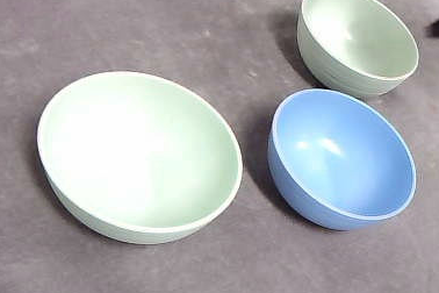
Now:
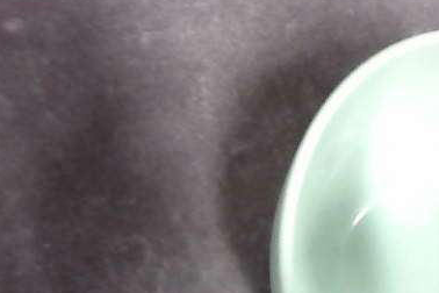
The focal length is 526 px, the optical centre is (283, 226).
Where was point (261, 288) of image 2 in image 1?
[58, 203]
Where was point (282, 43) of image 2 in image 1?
hidden
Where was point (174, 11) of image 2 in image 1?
out of view
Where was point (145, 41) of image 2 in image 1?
out of view
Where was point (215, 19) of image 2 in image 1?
[17, 98]
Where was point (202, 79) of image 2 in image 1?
[14, 122]
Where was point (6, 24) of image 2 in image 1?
out of view
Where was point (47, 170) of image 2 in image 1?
out of view
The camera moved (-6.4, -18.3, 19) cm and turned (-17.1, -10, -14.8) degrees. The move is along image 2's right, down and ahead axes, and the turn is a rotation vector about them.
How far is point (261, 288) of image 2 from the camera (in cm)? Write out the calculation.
Match in image 1: (58, 203)
Lens distortion: small
Corrected for the turn = (58, 203) rotated by (17.1, 10, 14.8) degrees = (181, -2)
Shift in y = -2 − 288 = -290 px
Pixels from centre = -2 − 226 = -228 px
Depth = (focal length × move down − pixels from centre × move ahead) / shift = (526 × (-18.3) − (-228) × 19) / (-290) = (-9625.8 − (-4332)) / (-290) = -5293.8 / (-290) = 18.3 cm
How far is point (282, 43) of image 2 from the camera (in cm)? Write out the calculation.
Match in image 1: hidden, so can't triangulate
Depth ≈ 20.1 cm
